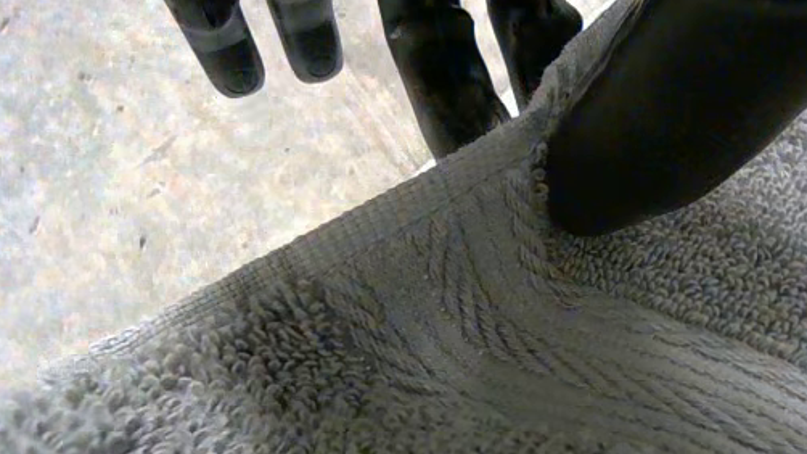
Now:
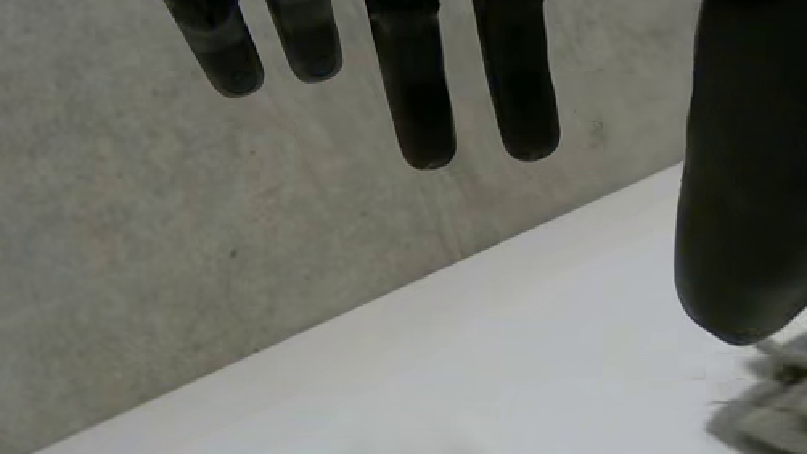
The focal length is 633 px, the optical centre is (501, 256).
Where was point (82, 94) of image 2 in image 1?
out of view
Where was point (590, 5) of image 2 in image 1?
out of view
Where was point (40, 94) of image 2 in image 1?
out of view
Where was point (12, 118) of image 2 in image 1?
out of view
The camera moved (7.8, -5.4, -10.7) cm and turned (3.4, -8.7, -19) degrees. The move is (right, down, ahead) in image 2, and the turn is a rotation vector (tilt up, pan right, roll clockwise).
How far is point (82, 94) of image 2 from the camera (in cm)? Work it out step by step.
Match in image 1: out of view, so can't triangulate
Depth by eye ≈ 54.3 cm
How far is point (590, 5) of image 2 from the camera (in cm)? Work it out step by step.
Match in image 1: out of view, so can't triangulate
Depth by eye ≈ 71.8 cm
